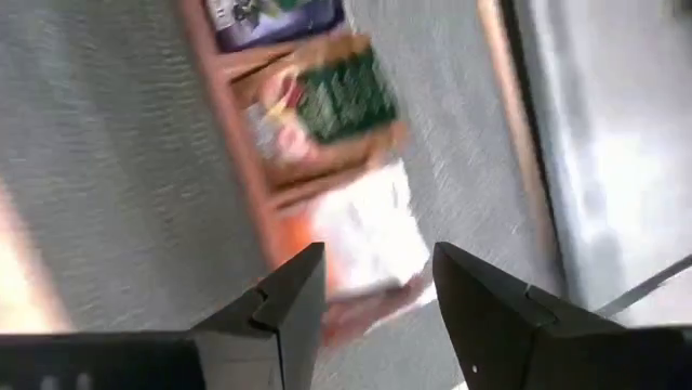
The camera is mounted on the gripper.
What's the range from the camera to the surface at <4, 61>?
Approximately 18.3 cm

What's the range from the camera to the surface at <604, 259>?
Approximately 45.4 cm

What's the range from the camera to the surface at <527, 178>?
Approximately 32.1 cm

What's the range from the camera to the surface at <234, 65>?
Approximately 18.4 cm

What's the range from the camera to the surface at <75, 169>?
Approximately 19.4 cm

